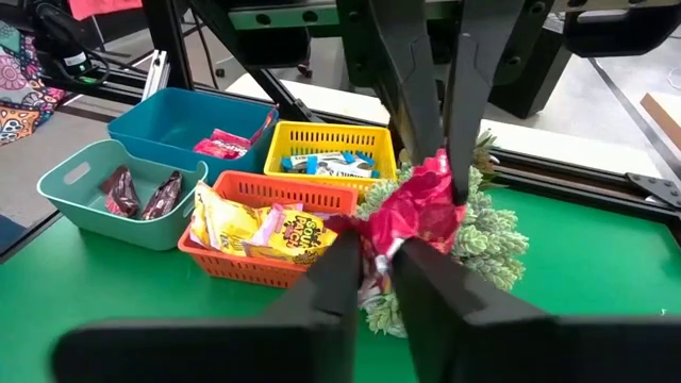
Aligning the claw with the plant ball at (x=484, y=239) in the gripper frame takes 0.087 metres to the right and 0.057 metres down.
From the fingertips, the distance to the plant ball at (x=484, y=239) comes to 0.150 metres.
